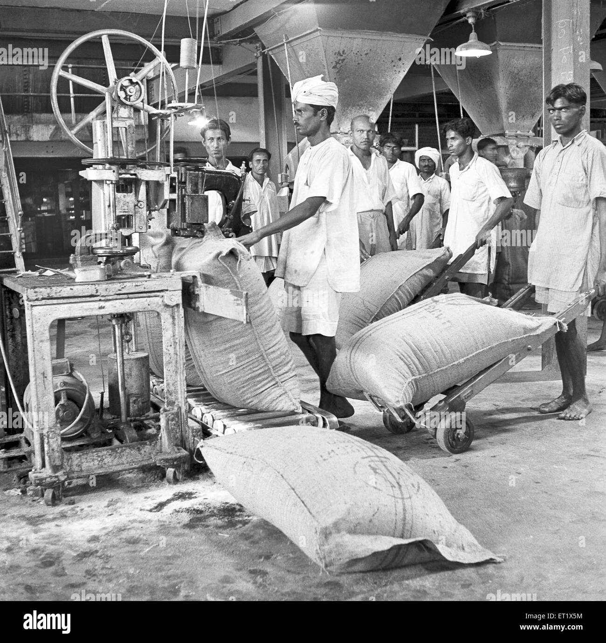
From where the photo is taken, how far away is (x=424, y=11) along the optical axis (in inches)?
253

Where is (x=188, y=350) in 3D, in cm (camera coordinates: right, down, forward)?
(-52, 13, 350)

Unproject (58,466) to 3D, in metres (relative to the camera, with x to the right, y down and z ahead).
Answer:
(-0.88, 0.52, 2.79)

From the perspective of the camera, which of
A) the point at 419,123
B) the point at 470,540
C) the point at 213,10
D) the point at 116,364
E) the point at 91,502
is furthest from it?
the point at 419,123

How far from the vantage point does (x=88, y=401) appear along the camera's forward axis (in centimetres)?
314

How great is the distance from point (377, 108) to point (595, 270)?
315cm

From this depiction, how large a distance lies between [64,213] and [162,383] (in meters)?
10.7

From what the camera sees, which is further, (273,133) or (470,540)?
(273,133)

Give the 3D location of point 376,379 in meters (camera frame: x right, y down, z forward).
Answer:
(0.30, 0.24, 3.15)

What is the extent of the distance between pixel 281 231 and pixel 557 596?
1.99m

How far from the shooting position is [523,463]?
3.16 meters

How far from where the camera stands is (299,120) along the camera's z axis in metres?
3.48

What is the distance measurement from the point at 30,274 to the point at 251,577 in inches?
68.3

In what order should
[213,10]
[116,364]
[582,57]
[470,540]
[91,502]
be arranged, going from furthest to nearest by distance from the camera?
[213,10] > [582,57] > [116,364] > [91,502] > [470,540]

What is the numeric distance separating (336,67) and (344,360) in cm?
351

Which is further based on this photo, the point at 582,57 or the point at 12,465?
the point at 582,57

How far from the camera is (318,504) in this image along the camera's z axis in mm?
2131

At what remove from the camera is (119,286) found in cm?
281

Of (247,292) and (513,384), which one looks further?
(513,384)

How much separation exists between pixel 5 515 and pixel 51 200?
11620 mm

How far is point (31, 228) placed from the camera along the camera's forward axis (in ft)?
43.9

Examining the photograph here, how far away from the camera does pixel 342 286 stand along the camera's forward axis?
356 cm
